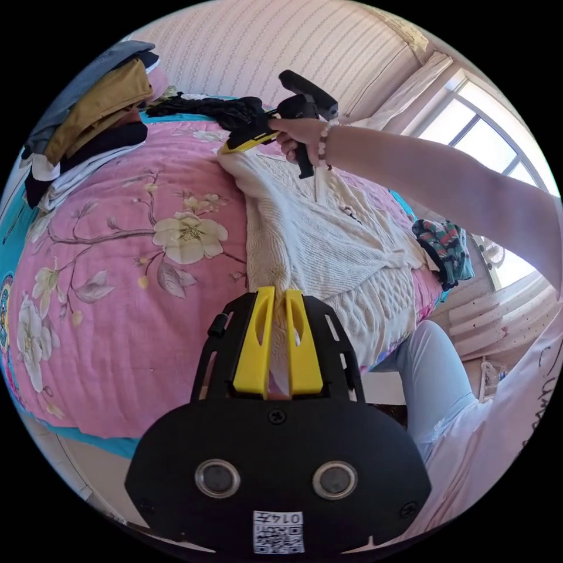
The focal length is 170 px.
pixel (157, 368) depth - 12.5 centimetres
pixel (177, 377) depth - 13.2 centimetres
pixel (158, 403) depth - 11.1 centimetres
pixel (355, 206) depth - 42.4 centimetres
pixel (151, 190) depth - 18.7 centimetres
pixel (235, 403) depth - 4.9 centimetres
